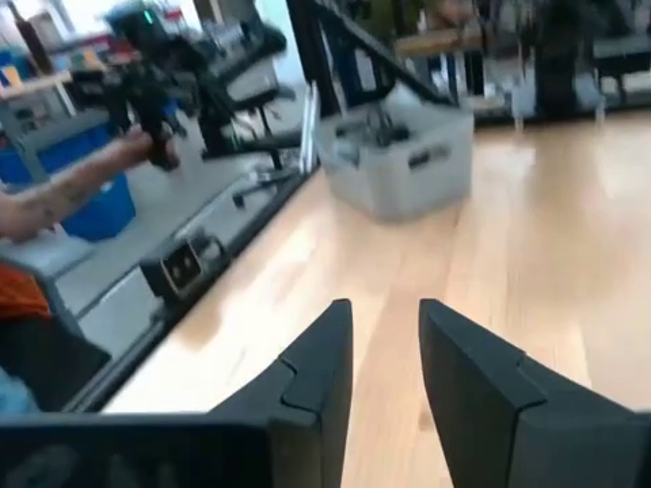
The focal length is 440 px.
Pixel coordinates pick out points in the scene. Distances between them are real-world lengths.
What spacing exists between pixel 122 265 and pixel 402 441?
243.2 centimetres

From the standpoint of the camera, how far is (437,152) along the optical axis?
1.504 ft

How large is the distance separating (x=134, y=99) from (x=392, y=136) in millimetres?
413

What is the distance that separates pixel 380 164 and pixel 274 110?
1.670 feet

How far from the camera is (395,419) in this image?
0.263m

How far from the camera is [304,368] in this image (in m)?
0.070

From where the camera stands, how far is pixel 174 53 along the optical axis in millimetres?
752

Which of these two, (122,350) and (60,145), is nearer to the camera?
(122,350)

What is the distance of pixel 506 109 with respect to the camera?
25.70 inches

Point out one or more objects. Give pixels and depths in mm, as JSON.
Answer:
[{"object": "bin", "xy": [400, 163], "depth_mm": 445}]

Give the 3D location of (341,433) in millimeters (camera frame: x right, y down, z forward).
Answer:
(3, 33, 76)

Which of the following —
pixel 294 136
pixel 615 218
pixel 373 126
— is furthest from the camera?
pixel 294 136

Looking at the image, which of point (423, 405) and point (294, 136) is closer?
point (423, 405)

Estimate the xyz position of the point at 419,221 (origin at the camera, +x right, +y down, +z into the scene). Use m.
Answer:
(0.101, -0.024, 0.466)

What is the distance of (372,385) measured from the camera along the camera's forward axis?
29.1cm

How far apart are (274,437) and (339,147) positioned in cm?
59.2

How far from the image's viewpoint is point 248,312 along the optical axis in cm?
39.9

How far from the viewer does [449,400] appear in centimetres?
8.3
